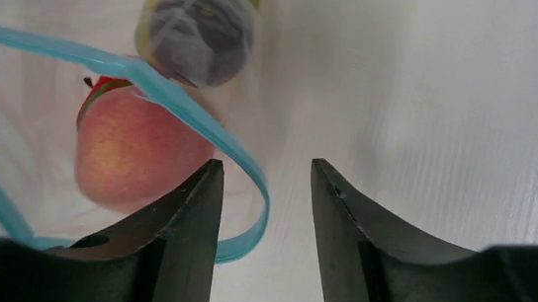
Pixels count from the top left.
**Question:** Lateral offset direction of the bag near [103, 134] relative to the TCP: left or right?
**Answer:** left

**Question:** How far is the peach beyond where the jaws currently end, along the gripper axis? (Unit: centimetres)
**Answer:** 2

**Question:** In order to align with the peach, should the arm translate left or right?
**Answer:** left

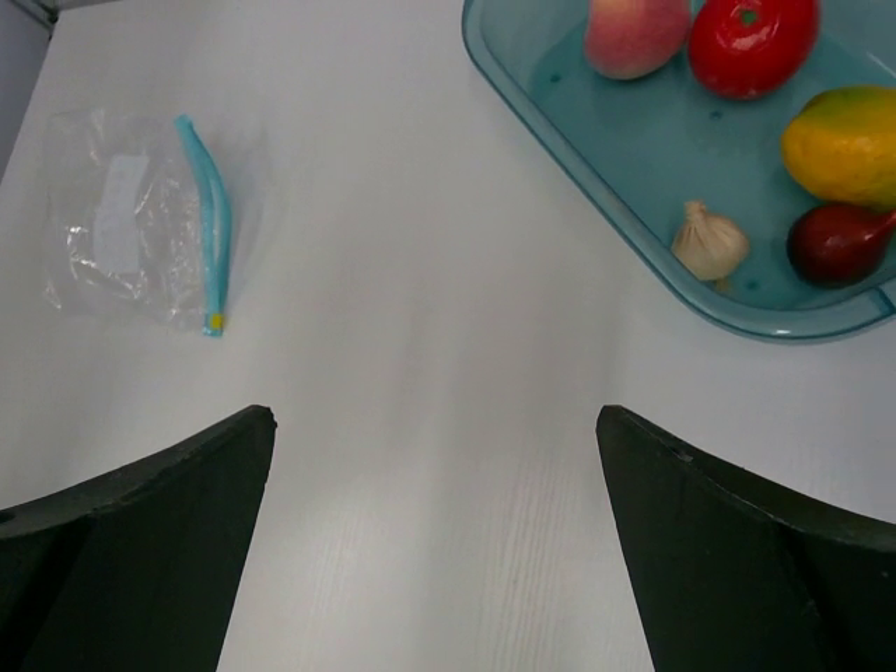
**Question:** Lateral offset direction of the tomato relative to the TCP: left or right?
**Answer:** right

**Question:** How far is the tomato beyond where the jaws currently end, along the gripper axis? (Unit: centimetres)
**Answer:** 29

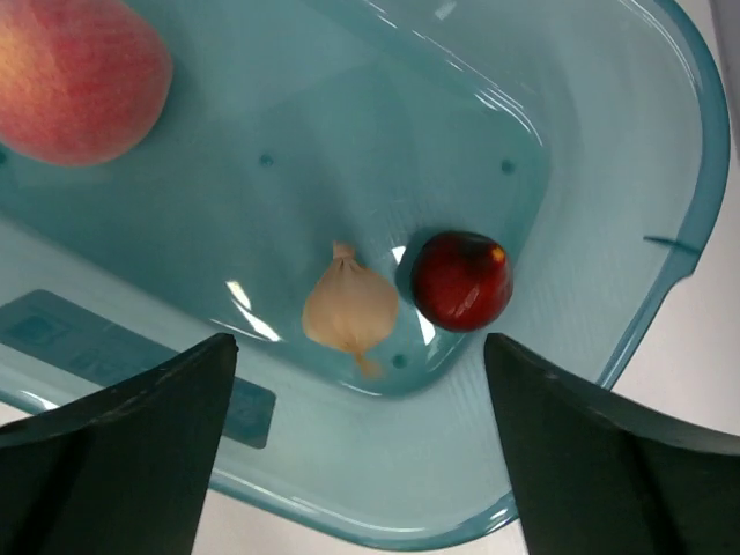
**Question:** How far is the beige garlic-like bulb beyond where the jaws currently end, along the gripper axis? (Unit: centimetres)
**Answer:** 5

